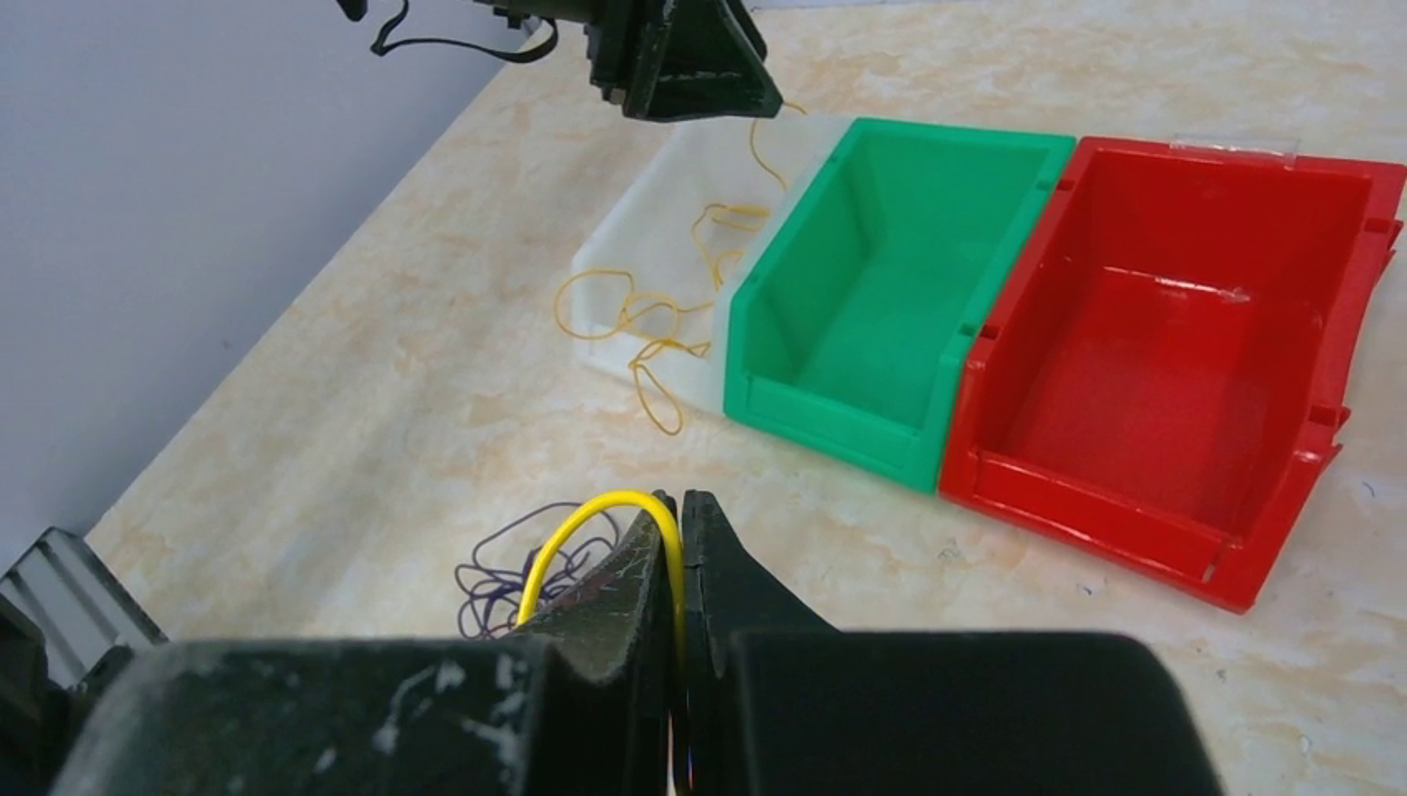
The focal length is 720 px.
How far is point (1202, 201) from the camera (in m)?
0.322
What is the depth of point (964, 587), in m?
0.325
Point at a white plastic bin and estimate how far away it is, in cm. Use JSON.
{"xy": [701, 173], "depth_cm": 48.3}
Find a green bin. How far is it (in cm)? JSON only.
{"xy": [866, 294], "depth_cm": 43.4}
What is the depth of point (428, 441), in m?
0.512
